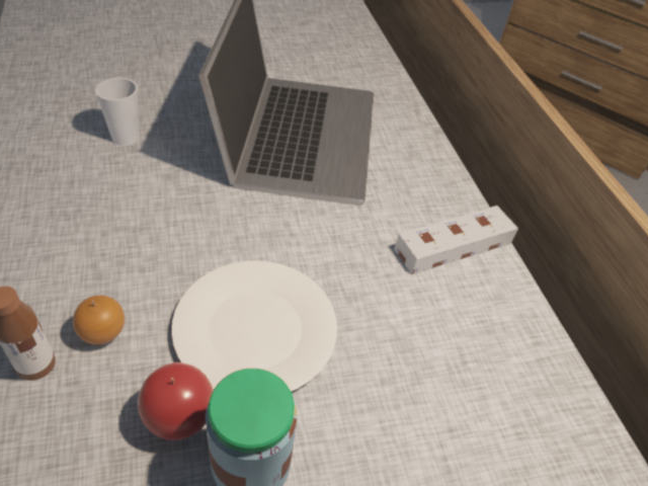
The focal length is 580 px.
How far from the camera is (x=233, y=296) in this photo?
0.785m

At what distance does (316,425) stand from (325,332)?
123 mm

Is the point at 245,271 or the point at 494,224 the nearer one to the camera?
the point at 245,271

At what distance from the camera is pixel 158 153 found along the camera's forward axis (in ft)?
3.208

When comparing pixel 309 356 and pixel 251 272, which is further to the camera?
pixel 251 272

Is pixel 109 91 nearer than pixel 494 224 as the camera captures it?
No

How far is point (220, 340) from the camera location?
2.413 ft

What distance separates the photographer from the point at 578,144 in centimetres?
86.8

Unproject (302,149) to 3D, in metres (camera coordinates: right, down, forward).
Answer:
(-0.038, -0.162, 1.000)

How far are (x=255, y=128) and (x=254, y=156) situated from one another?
0.266 feet

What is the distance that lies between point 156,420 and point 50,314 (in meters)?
0.249

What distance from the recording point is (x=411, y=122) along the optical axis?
1.107 m

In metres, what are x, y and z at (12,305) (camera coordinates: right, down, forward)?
(-0.327, 0.065, 0.590)

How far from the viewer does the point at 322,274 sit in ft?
2.727

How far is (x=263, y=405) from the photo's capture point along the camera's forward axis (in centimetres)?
53.7

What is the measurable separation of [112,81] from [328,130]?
379mm

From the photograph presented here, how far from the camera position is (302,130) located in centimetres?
103.8
